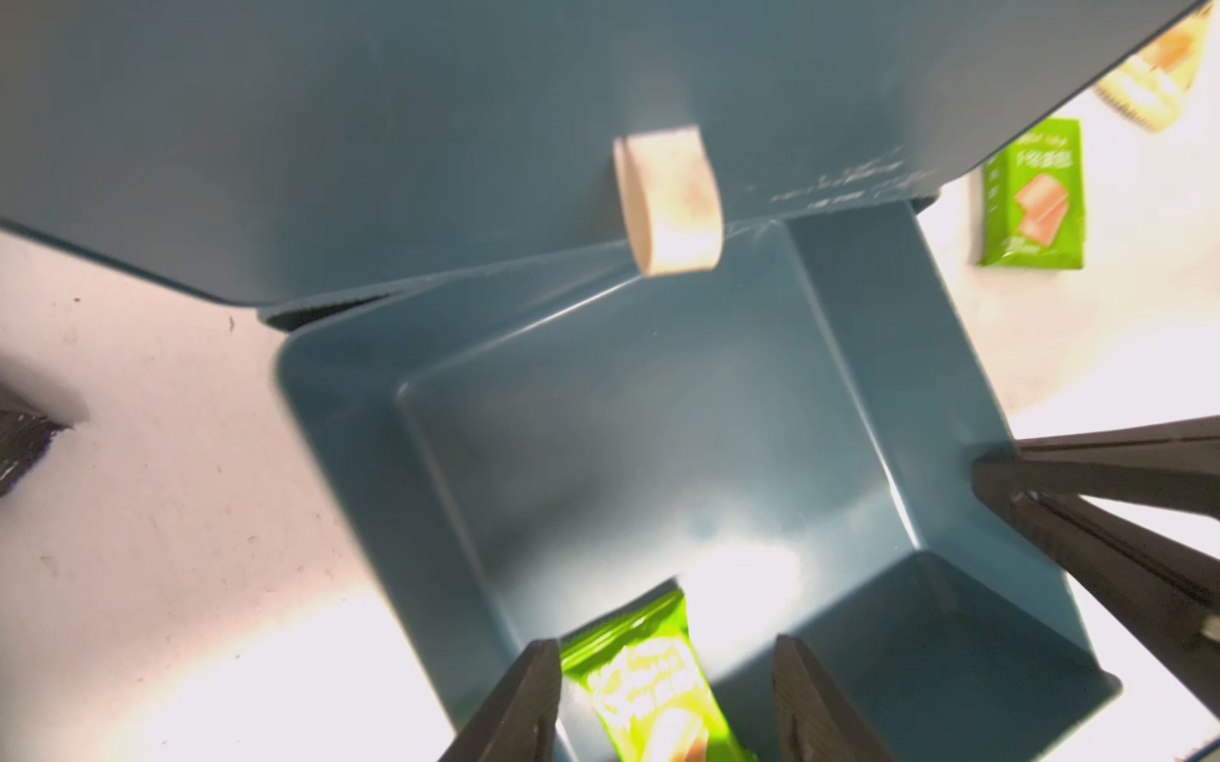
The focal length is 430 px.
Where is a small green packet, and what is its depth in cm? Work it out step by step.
Location: (1031, 176)
Endpoints: (985, 190), (1083, 194)
Size in the image = √((1083 − 985)² + (194 − 190)²) = 98 px
Actual size ≈ 4.8 cm
Depth = focal length × actual size / size in the image = 430 × 4.8 / 98 = 21.1 cm
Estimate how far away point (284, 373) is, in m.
0.120
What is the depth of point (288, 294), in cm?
7.9
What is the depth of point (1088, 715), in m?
0.136
